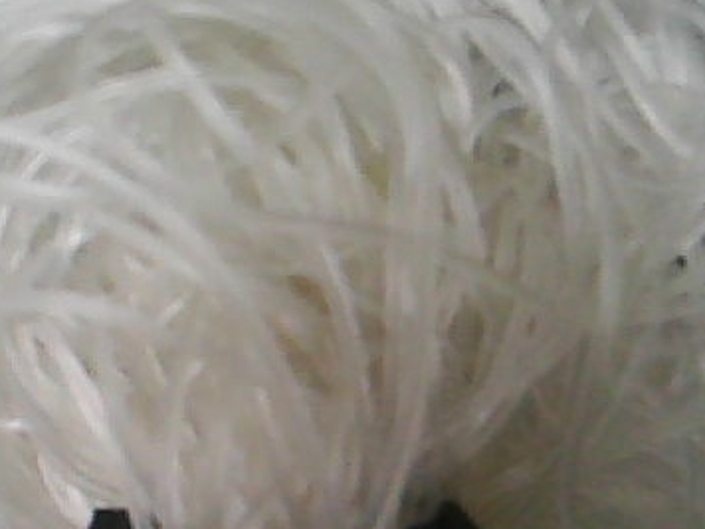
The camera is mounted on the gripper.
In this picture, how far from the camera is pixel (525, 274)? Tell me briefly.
118 millimeters, roughly.
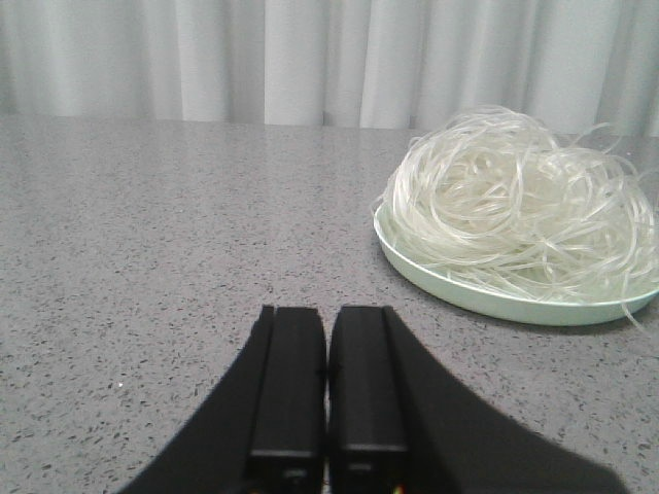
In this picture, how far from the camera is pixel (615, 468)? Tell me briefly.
188 millimeters, roughly.
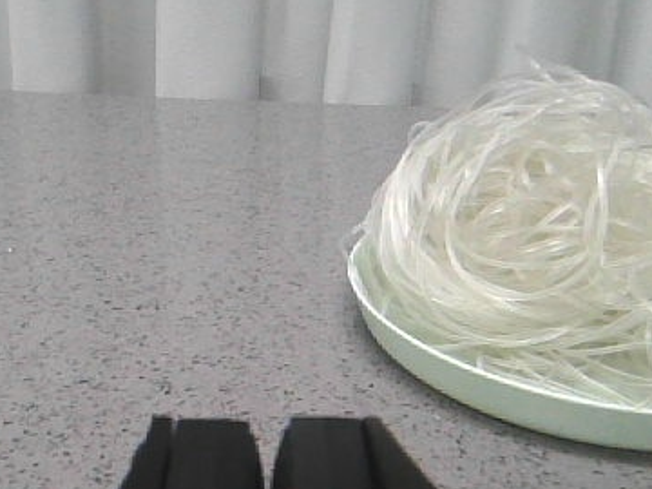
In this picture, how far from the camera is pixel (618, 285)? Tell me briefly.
284 millimeters, roughly.
